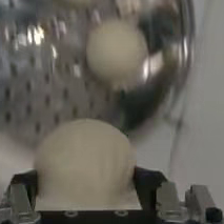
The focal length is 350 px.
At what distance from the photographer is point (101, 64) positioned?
400 mm

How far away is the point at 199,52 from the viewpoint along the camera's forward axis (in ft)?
2.355

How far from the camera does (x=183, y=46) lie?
41.2 cm

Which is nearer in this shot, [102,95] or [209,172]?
[102,95]

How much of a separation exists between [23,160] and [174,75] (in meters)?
0.198

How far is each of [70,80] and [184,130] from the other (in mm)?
330

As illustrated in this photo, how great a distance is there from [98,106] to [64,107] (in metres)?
0.043

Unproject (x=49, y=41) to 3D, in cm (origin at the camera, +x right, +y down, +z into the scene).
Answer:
(-7.2, -8.1, 38.9)

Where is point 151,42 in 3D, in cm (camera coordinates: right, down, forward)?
(4.7, -8.6, 43.3)

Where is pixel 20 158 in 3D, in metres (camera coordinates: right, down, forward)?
(-0.083, 0.042, 0.307)

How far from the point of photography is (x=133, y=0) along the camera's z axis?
44.7cm

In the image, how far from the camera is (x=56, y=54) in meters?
0.393

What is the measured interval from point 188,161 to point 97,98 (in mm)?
286

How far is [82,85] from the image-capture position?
0.411 meters

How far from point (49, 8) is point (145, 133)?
17.7cm

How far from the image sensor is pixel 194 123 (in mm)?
662

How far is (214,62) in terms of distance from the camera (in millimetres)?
679

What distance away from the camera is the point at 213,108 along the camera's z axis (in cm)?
64.3

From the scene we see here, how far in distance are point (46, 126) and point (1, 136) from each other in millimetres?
90

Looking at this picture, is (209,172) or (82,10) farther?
(209,172)

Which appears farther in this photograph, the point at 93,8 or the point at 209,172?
the point at 209,172
